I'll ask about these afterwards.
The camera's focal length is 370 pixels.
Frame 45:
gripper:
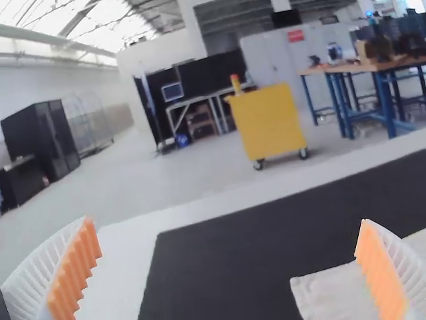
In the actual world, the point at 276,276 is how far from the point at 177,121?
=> About 6.6 m
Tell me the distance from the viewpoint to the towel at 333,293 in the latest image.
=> About 0.5 m
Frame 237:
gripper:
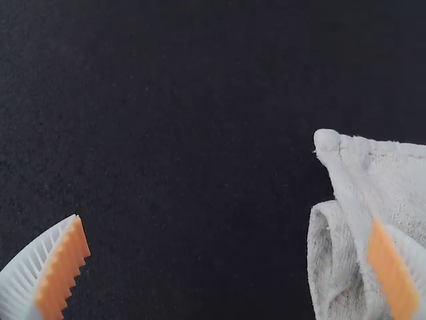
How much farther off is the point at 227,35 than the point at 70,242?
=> About 0.1 m
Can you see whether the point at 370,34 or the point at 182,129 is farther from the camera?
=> The point at 370,34
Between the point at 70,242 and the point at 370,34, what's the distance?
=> About 0.2 m
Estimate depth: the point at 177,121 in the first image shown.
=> About 7.0 m
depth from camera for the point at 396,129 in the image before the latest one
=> About 3.4 m
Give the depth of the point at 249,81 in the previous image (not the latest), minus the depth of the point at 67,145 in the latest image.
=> 6.4 m
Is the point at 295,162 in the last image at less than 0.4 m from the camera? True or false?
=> True
